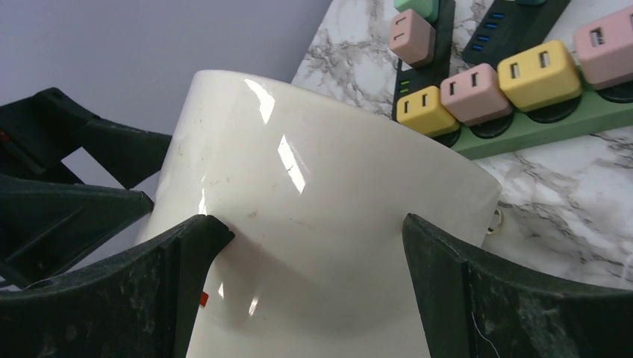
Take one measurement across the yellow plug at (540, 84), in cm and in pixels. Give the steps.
Real size ≈ 4.3 cm
Edge pixels: (529, 49), (547, 105)
Size in pixels = √((547 - 529)² + (105 - 49)²) = 59 px
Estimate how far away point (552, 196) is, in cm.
25.8
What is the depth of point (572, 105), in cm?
23.3
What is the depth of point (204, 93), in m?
0.169
